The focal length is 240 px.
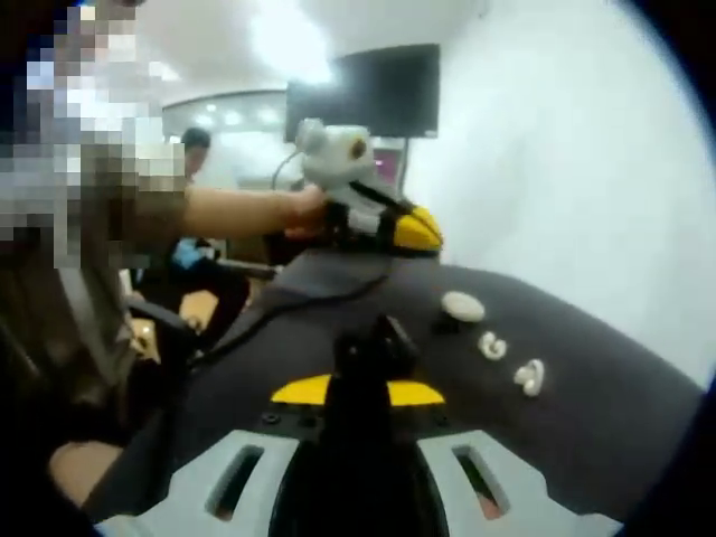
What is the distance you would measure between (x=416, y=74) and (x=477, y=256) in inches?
31.25

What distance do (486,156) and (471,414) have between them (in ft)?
3.712

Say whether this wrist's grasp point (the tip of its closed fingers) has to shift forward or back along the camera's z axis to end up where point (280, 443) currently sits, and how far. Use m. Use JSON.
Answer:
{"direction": "back", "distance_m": 0.073}

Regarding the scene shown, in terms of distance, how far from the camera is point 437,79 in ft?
1.677

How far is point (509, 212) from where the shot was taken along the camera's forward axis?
762 millimetres

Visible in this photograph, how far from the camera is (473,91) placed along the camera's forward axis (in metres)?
0.923

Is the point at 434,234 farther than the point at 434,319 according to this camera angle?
No

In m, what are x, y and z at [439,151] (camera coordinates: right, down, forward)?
(0.554, -0.818, 1.427)

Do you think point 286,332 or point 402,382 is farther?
point 286,332

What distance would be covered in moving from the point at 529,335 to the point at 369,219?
9.88 inches

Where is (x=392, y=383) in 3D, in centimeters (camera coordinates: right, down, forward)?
(1.5, 5.2, 9.9)

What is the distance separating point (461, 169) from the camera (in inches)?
45.01

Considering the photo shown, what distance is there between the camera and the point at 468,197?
107.6 centimetres

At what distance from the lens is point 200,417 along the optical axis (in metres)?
0.085

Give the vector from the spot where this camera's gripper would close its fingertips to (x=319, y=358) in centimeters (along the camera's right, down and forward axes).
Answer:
(-4.1, 1.1, 4.0)

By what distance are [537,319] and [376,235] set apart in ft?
1.017

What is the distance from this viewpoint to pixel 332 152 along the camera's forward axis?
0.734ft

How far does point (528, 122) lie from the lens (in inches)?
22.99

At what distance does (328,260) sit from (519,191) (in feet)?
2.401

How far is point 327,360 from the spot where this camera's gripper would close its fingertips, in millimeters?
52

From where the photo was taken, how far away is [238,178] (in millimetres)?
2397

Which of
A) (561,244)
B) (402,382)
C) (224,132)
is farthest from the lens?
(224,132)

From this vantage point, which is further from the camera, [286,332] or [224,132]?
[224,132]

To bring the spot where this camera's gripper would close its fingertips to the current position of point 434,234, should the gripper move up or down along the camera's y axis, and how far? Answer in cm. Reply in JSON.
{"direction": "up", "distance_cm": 9.2}

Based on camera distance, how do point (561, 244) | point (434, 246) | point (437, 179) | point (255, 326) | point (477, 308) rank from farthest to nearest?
point (437, 179), point (561, 244), point (477, 308), point (434, 246), point (255, 326)

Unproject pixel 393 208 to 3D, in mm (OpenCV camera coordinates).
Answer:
(39, -70, 263)

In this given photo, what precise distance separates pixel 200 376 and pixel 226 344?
4.4 centimetres
